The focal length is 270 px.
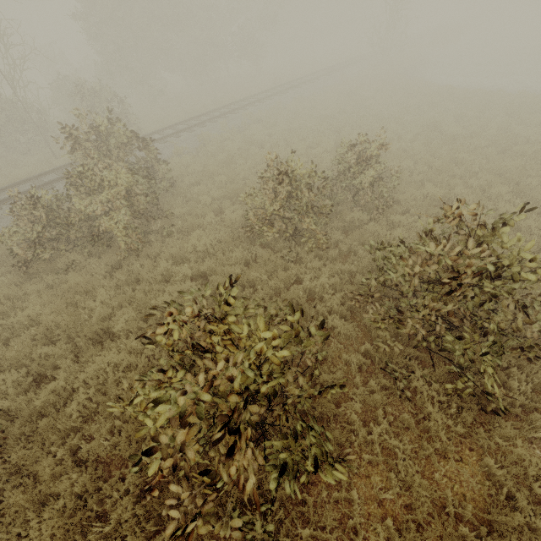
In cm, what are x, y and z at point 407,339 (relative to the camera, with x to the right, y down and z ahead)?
(279, 141, 554)

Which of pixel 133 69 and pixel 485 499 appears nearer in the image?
pixel 485 499

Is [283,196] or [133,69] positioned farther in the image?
[133,69]

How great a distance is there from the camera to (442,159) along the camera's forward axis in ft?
36.1

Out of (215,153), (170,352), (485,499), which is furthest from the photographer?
(215,153)

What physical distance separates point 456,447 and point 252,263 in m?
5.66

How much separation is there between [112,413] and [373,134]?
15522mm

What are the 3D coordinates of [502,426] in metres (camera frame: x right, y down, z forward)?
(3.67, 2.47, 4.28)

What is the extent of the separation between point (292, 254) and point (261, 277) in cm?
129

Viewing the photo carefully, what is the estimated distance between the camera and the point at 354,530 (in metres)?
3.75

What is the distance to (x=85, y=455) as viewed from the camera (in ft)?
15.4

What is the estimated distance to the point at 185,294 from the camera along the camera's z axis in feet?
11.5

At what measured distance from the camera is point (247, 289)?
678 cm

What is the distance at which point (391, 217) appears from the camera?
8.06m

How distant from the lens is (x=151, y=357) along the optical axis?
5742mm

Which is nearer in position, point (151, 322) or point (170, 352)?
point (170, 352)

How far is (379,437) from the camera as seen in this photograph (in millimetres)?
4438

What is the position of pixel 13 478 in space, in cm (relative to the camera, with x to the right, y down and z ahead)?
(-428, 346, 450)

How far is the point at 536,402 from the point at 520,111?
1683 cm

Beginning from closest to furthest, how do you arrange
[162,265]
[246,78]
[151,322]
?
[151,322] < [162,265] < [246,78]

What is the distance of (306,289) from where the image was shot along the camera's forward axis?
6.83m

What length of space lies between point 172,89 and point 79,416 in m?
34.6
